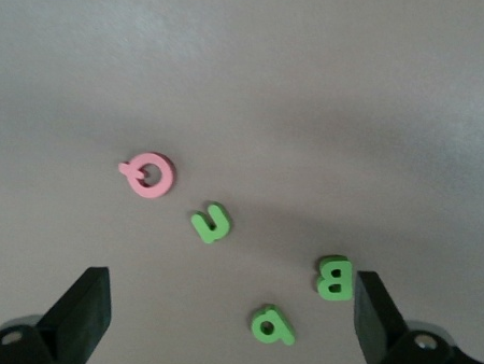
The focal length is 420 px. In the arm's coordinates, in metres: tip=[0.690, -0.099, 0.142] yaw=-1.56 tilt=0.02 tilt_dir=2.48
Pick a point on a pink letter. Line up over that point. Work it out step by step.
Pink letter: at (150, 175)
Going straight down, the gripper lands at: (248, 196)
Error right in the picture ≈ -0.072 m
Error up in the picture ≈ 0.018 m
Picture right, in the arm's axes = (cos(yaw), sin(yaw)) = (cos(-1.56), sin(-1.56)) = (0.011, -1.000)
Picture up, in the arm's axes = (-sin(yaw), cos(yaw)) = (1.000, 0.011)
Move = error right × picture right + error up × picture up = -0.072 × (0.011, -1.000) + 0.018 × (1.000, 0.011) = (0.017, 0.072) m
New position = tip + move = (0.690, -0.099) + (0.017, 0.072) = (0.707, -0.027) m
Distance to move = √(0.017² + 0.072²) = 0.074 m
Lined up already (within 0.02 m)? 0.074 ≥ 0.02, so no
